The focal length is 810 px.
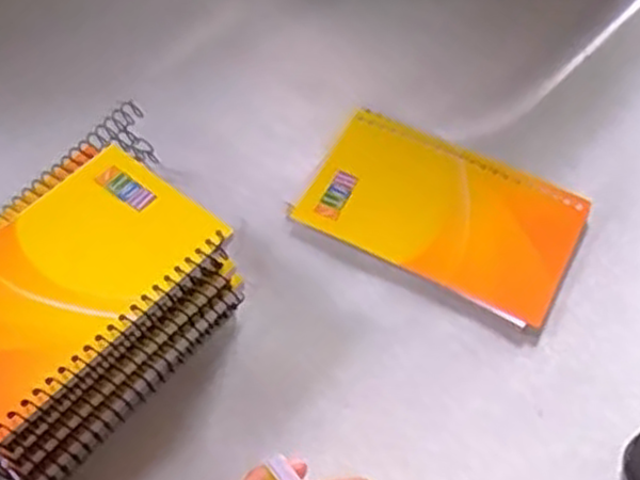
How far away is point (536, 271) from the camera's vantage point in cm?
40.4

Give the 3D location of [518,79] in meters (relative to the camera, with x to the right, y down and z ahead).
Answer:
(0.110, -0.090, 0.464)

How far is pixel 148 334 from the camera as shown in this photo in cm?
34.8

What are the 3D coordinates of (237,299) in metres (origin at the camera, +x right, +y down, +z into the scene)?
(-0.040, 0.028, 0.382)

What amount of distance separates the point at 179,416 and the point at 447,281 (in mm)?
145

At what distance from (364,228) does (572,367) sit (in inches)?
4.61

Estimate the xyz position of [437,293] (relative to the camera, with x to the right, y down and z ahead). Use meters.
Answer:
(0.057, 0.026, 0.403)

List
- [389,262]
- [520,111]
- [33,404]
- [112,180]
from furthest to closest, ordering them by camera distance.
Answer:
1. [520,111]
2. [389,262]
3. [112,180]
4. [33,404]

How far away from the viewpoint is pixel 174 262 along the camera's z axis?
345 mm

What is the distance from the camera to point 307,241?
1.360 ft

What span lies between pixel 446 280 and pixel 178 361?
136 mm

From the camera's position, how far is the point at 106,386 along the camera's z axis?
338mm

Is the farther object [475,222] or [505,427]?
[475,222]

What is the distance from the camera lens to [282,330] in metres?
0.39

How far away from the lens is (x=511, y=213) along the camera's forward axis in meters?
0.42

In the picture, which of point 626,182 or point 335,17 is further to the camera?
point 335,17

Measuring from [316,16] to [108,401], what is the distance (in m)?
0.28

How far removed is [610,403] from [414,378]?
0.09m

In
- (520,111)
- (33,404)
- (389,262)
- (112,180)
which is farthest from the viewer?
(520,111)

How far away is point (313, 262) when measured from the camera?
0.41m

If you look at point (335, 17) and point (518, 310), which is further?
point (335, 17)

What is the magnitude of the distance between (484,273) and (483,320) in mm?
24

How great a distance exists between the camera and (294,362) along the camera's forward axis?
38.3cm
